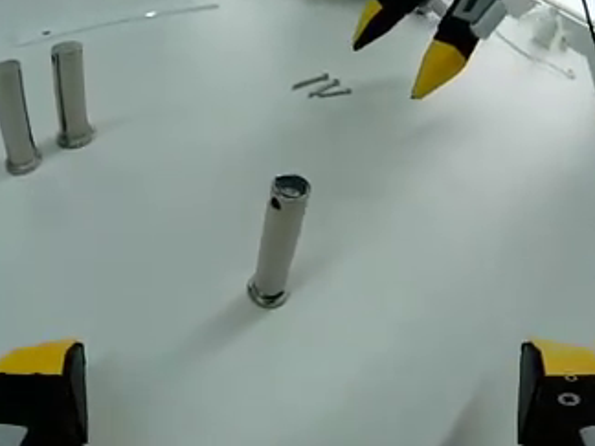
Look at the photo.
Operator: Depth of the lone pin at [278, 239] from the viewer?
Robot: Around 5.7 inches.
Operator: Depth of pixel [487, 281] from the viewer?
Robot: Around 8.1 inches.
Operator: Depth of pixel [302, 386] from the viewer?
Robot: Around 5.7 inches.
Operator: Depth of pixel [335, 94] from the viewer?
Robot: Around 13.3 inches.
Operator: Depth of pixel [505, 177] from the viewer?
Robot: Around 11.7 inches.
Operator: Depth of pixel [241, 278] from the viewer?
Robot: Around 7.0 inches.
